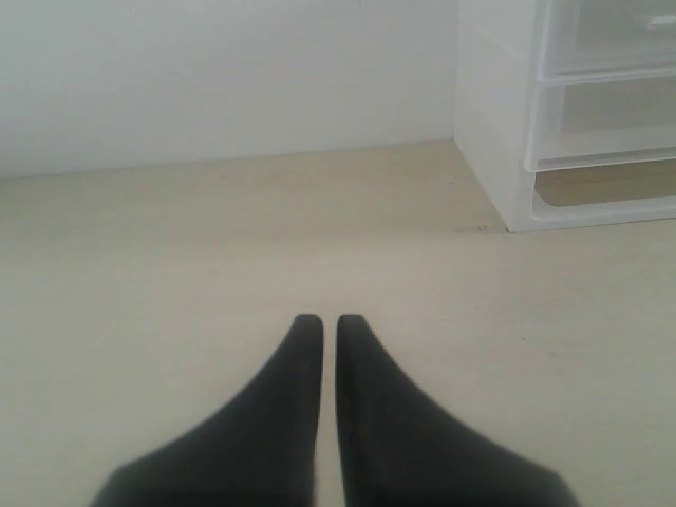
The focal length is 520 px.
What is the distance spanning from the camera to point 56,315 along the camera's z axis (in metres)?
0.432

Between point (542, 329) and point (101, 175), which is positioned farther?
point (101, 175)

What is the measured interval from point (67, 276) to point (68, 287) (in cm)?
2.0

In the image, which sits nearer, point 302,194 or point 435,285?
point 435,285

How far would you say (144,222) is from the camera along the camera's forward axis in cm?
55.7

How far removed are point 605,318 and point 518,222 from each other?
12.2 cm

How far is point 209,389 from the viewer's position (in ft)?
1.131

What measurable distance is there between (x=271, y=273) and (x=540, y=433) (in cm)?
24.5

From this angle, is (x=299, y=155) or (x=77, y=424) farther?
(x=299, y=155)

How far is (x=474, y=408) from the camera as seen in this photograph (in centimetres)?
31.3

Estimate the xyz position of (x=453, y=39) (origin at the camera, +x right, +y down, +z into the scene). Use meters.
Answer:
(0.136, -0.221, 0.607)

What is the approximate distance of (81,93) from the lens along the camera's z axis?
2.071 ft

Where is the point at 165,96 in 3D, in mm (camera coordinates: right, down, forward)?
(-207, -162, 635)

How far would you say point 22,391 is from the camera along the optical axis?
362mm

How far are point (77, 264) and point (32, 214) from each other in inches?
6.11

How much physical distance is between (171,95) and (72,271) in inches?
10.00

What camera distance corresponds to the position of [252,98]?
0.639 m

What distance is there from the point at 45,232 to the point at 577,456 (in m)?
0.533

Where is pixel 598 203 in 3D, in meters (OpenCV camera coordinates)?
(0.241, -0.025, 0.481)

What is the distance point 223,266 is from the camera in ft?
1.537

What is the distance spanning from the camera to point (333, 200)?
559 mm
